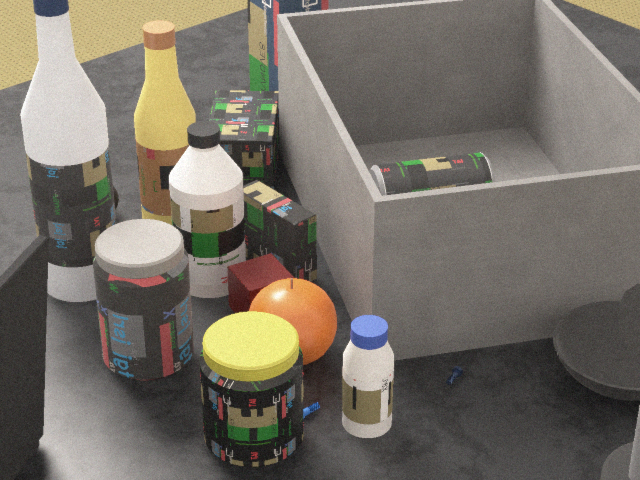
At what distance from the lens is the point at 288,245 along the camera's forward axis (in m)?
1.30

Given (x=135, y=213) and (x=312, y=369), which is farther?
(x=135, y=213)

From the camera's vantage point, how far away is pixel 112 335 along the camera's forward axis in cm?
117.3

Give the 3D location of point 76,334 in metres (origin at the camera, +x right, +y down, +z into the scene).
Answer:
(-0.226, 0.088, 1.254)

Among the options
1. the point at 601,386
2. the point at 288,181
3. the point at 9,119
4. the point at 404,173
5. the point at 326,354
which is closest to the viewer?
the point at 601,386

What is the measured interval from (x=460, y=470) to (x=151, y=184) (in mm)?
441

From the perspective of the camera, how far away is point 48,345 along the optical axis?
1.24 m

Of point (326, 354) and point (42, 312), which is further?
point (326, 354)

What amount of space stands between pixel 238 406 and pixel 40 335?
16.3 cm

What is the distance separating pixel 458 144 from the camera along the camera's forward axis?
5.102 feet

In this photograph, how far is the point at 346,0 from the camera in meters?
1.92

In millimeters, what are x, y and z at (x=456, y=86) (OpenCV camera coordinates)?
(156, -175, 1541)

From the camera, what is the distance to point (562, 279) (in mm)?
1216

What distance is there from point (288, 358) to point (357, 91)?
0.53m

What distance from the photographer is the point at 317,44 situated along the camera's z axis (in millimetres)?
1473

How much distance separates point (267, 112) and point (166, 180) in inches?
7.99

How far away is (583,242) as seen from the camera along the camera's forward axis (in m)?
1.20

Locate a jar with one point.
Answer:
[252, 389]
